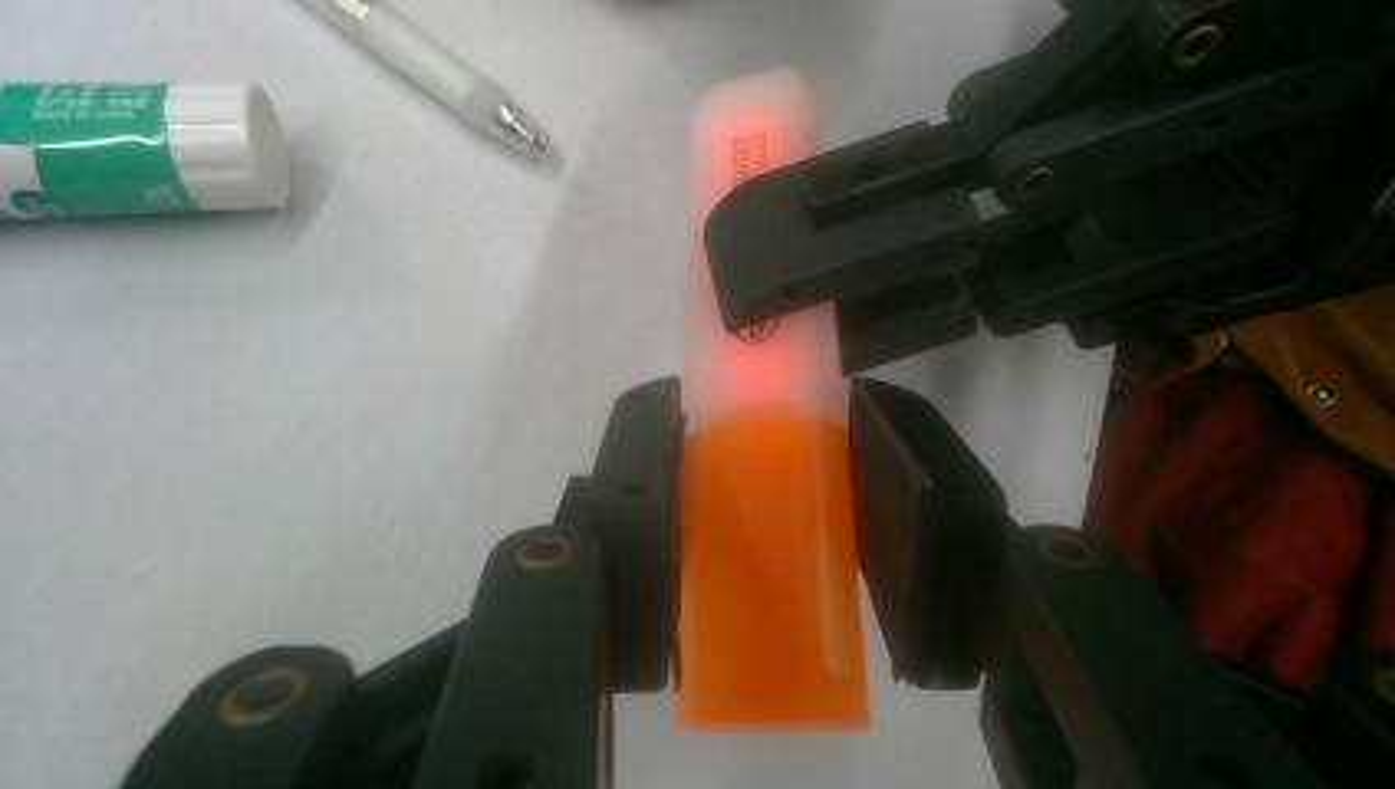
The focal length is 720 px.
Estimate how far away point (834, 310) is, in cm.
9.8
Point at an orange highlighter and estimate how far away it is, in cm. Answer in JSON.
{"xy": [771, 642], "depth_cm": 7.9}
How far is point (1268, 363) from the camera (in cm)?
28.4
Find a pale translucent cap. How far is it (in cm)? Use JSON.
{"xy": [228, 156], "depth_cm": 13.9}
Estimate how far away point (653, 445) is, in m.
0.085
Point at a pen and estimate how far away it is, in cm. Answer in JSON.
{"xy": [495, 106], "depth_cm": 16.8}
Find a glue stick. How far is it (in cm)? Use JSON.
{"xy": [120, 149], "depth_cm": 13.4}
